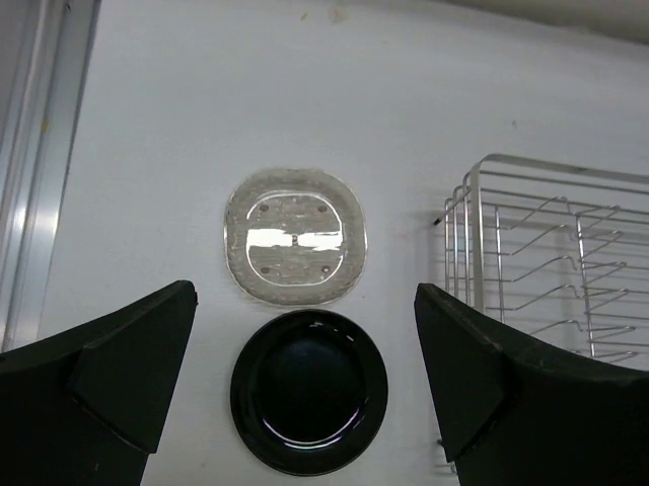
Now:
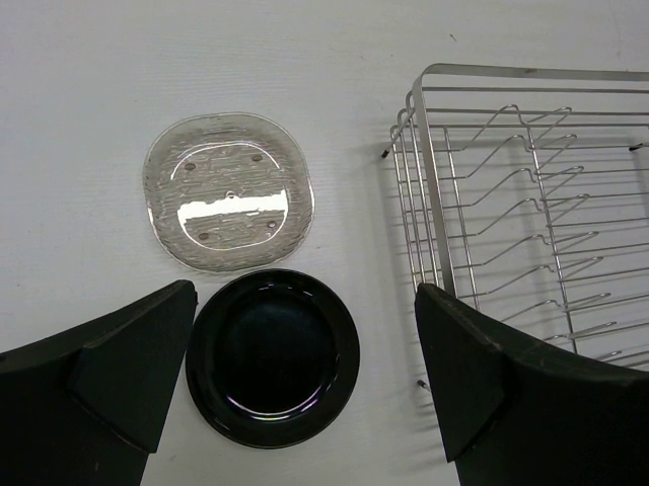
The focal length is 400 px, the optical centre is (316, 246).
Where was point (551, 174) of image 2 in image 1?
[596, 264]
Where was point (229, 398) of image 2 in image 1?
[265, 421]
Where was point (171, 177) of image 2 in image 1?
[247, 215]
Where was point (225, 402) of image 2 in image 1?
[261, 425]
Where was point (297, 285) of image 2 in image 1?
[342, 328]
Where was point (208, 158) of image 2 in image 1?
[280, 203]
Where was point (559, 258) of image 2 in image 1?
[594, 346]
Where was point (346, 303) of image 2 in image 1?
[381, 352]
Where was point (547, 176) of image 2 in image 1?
[591, 266]
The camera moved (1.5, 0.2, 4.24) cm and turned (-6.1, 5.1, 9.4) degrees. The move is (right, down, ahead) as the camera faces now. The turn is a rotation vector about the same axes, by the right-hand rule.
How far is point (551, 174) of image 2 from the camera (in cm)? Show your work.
Match in image 1: (596, 264)
Lens distortion: small
With the camera's turn undone = (596, 264) rotated by (6.1, -5.1, -9.4) degrees = (544, 181)
Parallax in x = 544 − 551 = -7 px, too small to triangulate
Depth by eye ≈ 47.4 cm
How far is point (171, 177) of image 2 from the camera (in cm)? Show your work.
Match in image 1: (247, 215)
Lens distortion: small
With the camera's turn undone = (247, 215) rotated by (6.1, -5.1, -9.4) degrees = (201, 186)
Parallax in x = 201 − 171 = 30 px
Pixels from centre = 201 − 316 = -115 px
Depth = (focal length × move right − pixels from centre × move ahead) / parallax = (400 × 1.5 − (-115) × 4.24) / 30 = (600 − (-487.6)) / 30 = 1087.6 / 30 = 36.3 cm
